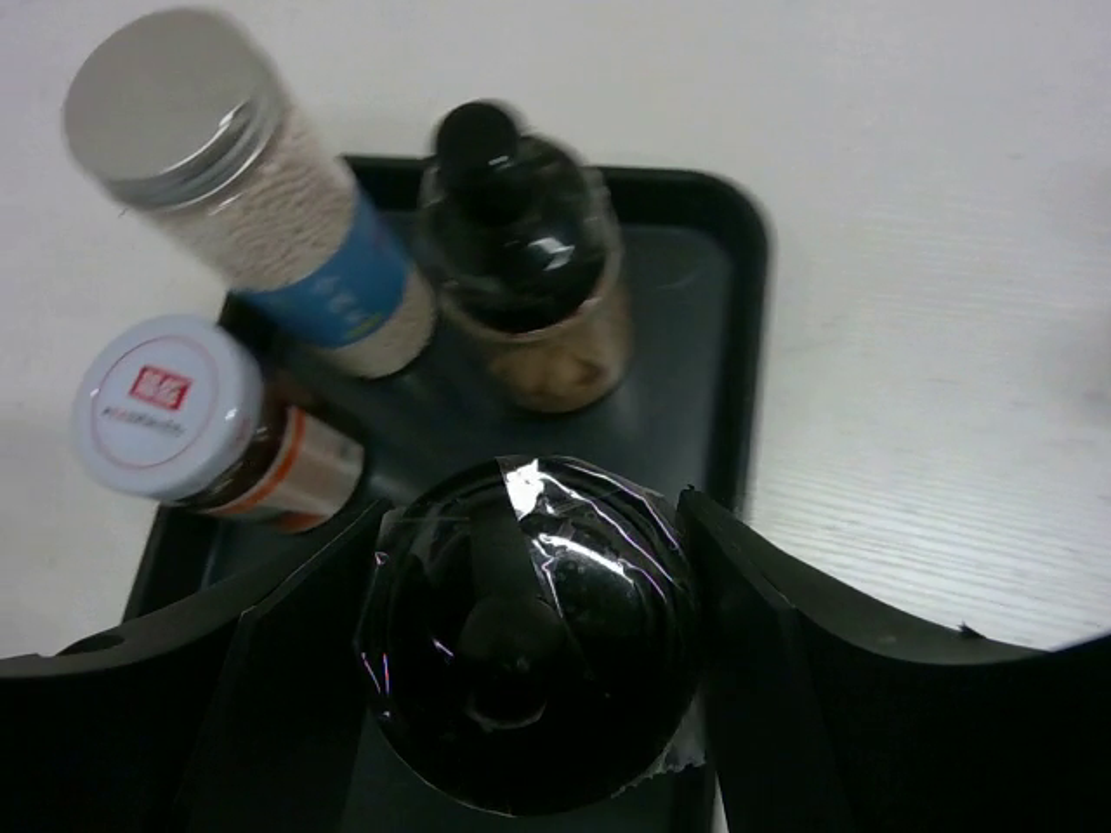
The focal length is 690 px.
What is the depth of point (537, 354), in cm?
23.4
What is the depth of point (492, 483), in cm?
12.4
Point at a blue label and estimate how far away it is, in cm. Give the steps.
Pixel: (337, 304)
Edges: (285, 329), (394, 240)
Span in pixels = √((394 − 285)² + (329 − 240)²) = 141 px
Actual span ≈ 5.3 cm
Depth = focal length × actual span / span in pixels = 690 × 5.3 / 141 = 25.9 cm
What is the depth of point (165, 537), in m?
0.285
